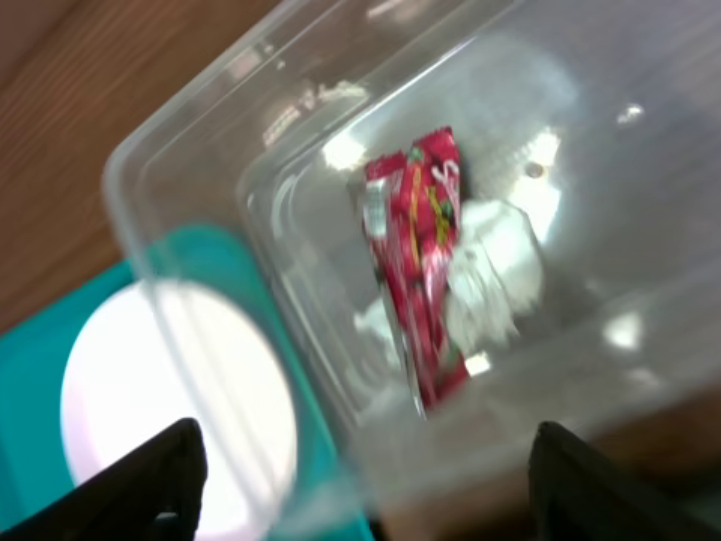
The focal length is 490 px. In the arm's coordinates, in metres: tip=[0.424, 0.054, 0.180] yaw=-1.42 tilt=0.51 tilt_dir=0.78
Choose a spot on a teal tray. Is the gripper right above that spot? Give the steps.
Teal tray: at (14, 377)
Going straight down, the gripper lands at: (465, 333)
Error right in the image ≈ -0.369 m
Error up in the image ≈ -0.062 m
Image right, in the arm's axes = (cos(yaw), sin(yaw)) = (cos(-1.42), sin(-1.42)) = (0.150, -0.989)
Image up, in the arm's axes = (-sin(yaw), cos(yaw)) = (0.989, 0.150)
Move = error right × image right + error up × image up = -0.369 × (0.150, -0.989) + (-0.062) × (0.989, 0.150) = (-0.117, 0.356) m
New position = tip + move = (0.424, 0.054) + (-0.117, 0.356) = (0.307, 0.410) m
Distance to move = √((-0.117)² + 0.356²) = 0.375 m
Lined up (within 0.02 m)? 0.375 ≥ 0.02, so no
